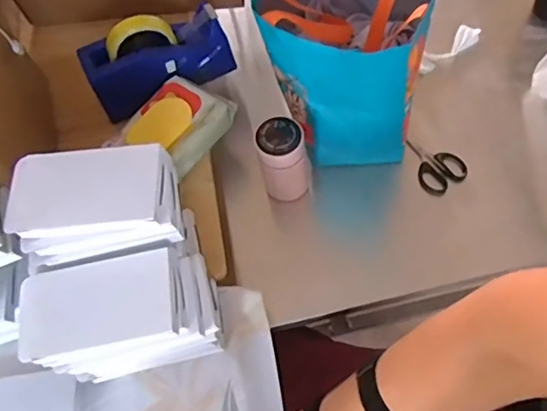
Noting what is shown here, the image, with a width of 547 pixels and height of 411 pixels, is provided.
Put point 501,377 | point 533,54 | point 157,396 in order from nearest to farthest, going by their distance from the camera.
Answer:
point 501,377 → point 157,396 → point 533,54

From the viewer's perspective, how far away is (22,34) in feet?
2.96

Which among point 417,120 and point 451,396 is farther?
point 417,120

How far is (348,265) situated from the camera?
875mm

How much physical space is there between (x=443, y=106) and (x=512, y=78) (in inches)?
5.47

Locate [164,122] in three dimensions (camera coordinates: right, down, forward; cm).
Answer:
(-14.4, -11.0, 72.0)

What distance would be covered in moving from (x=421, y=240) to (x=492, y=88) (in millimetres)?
273

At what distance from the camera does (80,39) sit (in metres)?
0.89

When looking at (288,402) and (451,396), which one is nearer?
(451,396)

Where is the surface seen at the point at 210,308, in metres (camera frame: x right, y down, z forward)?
(-0.066, 0.108, 0.577)

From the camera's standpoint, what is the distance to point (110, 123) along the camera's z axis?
81.2 cm

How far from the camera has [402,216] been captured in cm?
81.6

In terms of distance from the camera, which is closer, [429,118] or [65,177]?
[65,177]

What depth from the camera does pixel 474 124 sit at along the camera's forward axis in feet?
2.62

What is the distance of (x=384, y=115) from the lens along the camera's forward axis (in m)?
0.68

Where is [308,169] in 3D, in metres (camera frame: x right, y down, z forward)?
(0.053, -0.054, 0.805)

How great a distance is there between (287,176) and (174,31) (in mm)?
257

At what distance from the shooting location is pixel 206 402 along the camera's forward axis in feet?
2.07

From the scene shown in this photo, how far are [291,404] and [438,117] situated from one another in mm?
464

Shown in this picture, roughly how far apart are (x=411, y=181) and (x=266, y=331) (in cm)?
31.3

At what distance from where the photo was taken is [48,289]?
55.0 centimetres

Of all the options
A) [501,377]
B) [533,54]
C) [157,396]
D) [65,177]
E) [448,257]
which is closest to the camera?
[501,377]

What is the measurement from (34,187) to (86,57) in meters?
0.26
